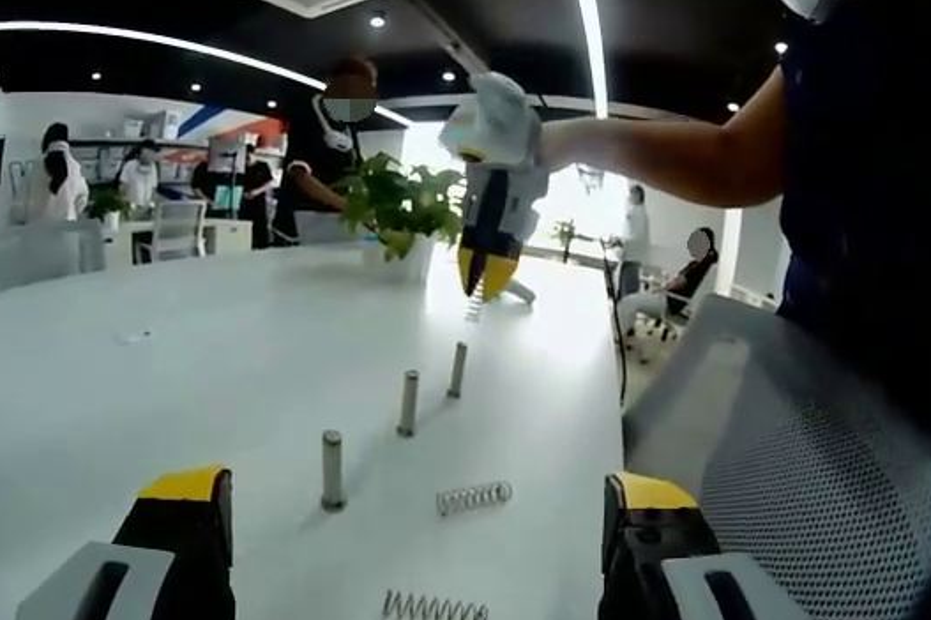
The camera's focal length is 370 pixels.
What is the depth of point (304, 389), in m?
0.370
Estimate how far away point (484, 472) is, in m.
0.272
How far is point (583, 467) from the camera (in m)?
0.281
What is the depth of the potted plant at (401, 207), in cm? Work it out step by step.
Real size ≈ 23.6 cm
Endpoints: (389, 263), (410, 170)
Size in the image = √((410 − 389)² + (263 − 170)²) = 95 px
Depth = focal length × real size / size in the image = 370 × 23.6 / 95 = 91.9 cm
